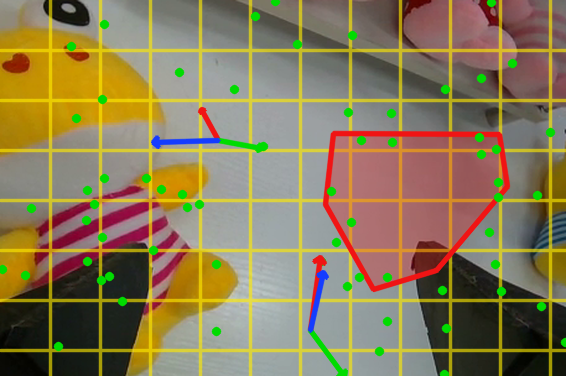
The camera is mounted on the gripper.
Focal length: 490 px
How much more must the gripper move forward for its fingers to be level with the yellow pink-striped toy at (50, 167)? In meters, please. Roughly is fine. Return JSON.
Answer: {"result_m": 0.07}
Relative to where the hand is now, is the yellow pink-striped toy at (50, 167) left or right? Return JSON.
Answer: {"result": "left"}
